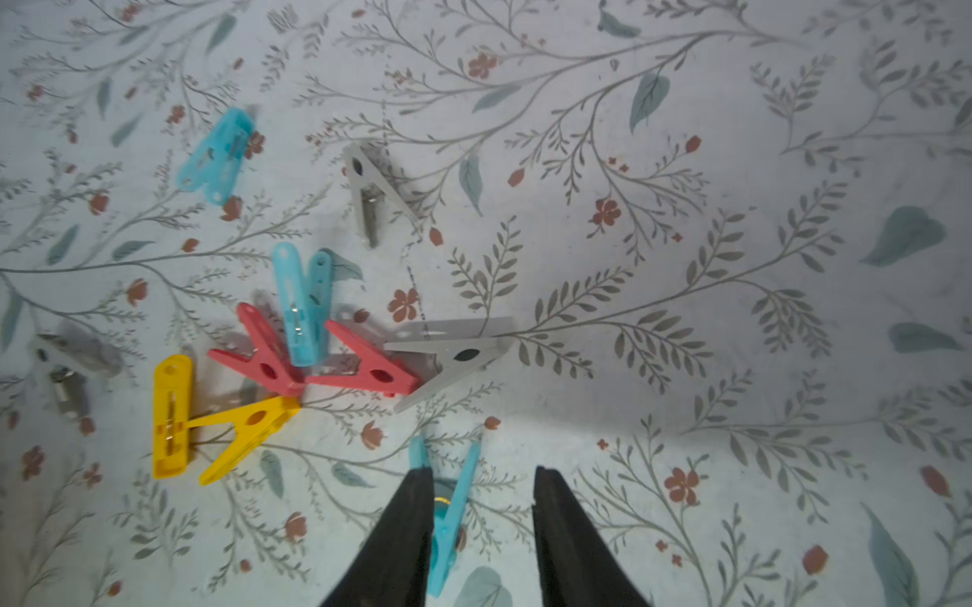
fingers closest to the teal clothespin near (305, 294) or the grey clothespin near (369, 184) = The teal clothespin
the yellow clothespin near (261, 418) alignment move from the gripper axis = Left: 11.0 cm and down: 3.8 cm
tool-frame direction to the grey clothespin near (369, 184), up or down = Up
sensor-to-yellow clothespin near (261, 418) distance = 16.9 cm
